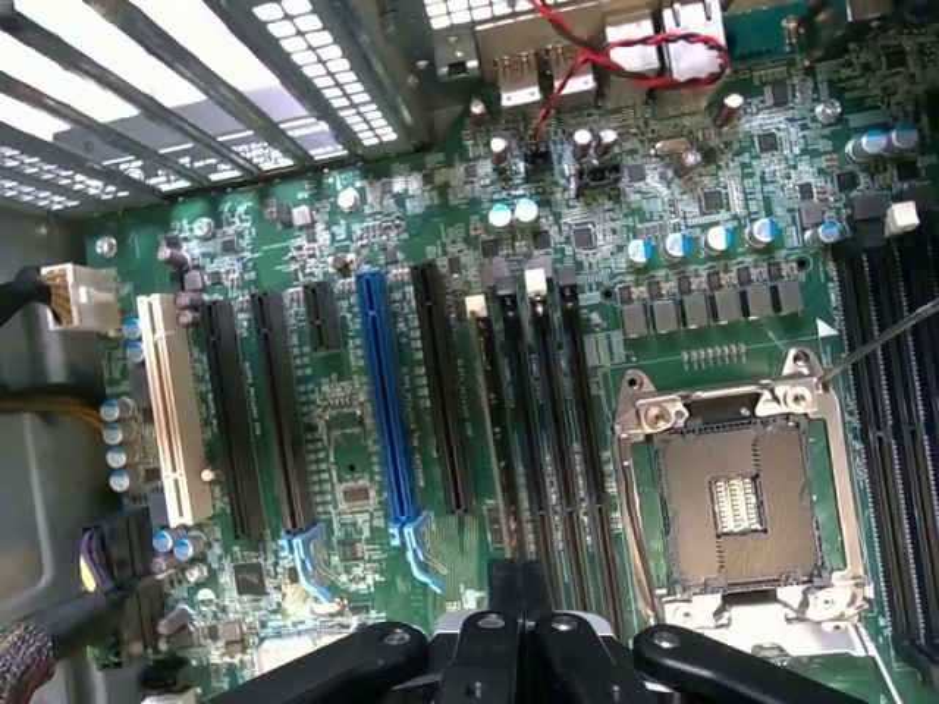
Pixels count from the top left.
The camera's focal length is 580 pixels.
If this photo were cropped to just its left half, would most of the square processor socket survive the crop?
no
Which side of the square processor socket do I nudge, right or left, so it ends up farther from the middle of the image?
left
